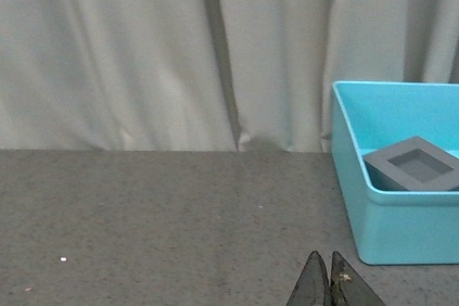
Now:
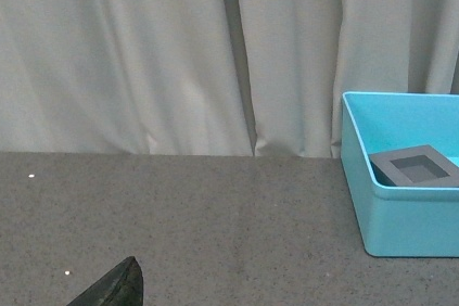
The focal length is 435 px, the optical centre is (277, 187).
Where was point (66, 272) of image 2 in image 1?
[27, 289]
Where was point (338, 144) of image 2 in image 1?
[328, 138]
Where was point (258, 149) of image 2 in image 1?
[242, 143]
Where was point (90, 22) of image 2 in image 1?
[51, 5]
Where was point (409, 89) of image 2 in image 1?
[405, 76]
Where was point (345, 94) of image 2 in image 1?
[336, 84]
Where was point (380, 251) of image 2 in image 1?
[375, 259]
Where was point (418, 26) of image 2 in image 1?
[415, 9]
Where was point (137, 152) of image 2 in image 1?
[110, 148]
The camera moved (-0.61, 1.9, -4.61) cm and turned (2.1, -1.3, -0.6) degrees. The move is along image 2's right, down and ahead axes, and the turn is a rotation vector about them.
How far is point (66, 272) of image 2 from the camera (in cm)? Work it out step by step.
Match in image 1: (27, 289)
Lens distortion: small
Without the rotation = (27, 289) rotated by (-2.1, 1.3, 0.6) degrees = (37, 302)
Parallax in y = 302 - 272 = 30 px
Pixels from centre = 302 - 187 = 115 px
Depth = (focal length · move down - pixels from centre · move ahead) / parallax = (435 · 1.9 - 115 · (-4.61)) / 30 = (826.5 - (-530.15)) / 30 = 1356.65 / 30 = 45.2 cm
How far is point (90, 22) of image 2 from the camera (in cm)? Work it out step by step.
Match in image 1: (51, 5)
Lens distortion: small
Without the rotation = (51, 5) rotated by (-2.1, 1.3, 0.6) degrees = (68, 23)
Parallax in x = 68 - 90 = -22 px
Pixels from centre = 68 - 277 = -209 px
Depth = (focal length · move right - pixels from centre · move ahead) / parallax = (435 · (-0.61) - (-209) · (-4.61)) / (-22) = (-265.35 - 963.49) / (-22) = -1228.84 / (-22) = 55.9 cm
